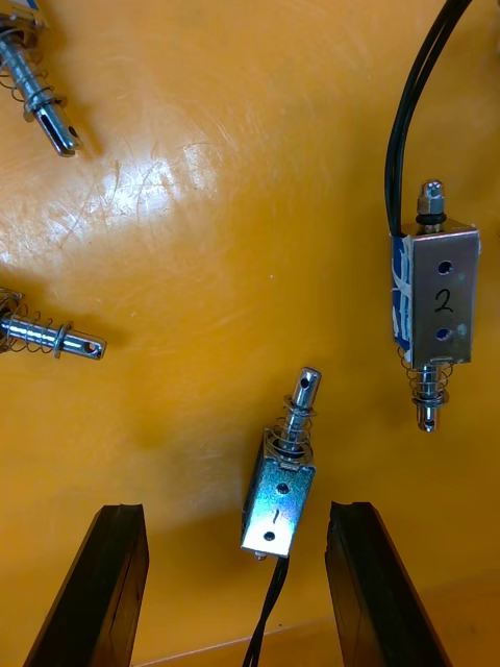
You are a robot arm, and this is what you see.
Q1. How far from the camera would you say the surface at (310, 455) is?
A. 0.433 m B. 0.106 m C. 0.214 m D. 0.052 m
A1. B.

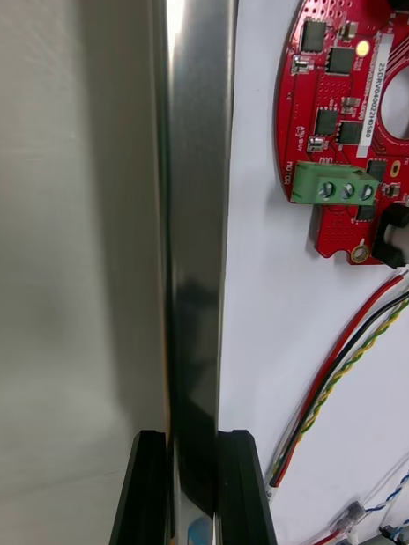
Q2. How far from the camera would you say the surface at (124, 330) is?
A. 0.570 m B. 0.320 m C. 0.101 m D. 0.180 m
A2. C.

